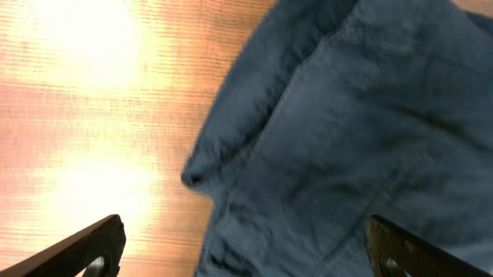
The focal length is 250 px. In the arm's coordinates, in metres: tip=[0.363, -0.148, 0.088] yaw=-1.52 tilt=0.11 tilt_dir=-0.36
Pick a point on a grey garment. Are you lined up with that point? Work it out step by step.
Grey garment: pixel (347, 135)
Spot straight below the gripper: (240, 139)
Offset right in the image ≈ 0.077 m
Offset up in the image ≈ 0.004 m
Image right, in the arm's axes = (cos(yaw), sin(yaw)) = (cos(-1.52), sin(-1.52)) = (0.051, -0.999)
Image up, in the arm's axes = (-sin(yaw), cos(yaw)) = (0.999, 0.051)
Move = offset right × image right + offset up × image up = 0.077 × (0.051, -0.999) + 0.004 × (0.999, 0.051) = (0.008, -0.077) m
Goal = tip + move = (0.363, -0.148) + (0.008, -0.077) = (0.371, -0.225) m
Distance to move = √(0.008² + (-0.077)²) = 0.077 m
Lined up (within 0.02 m)? 0.077 ≥ 0.02, so no
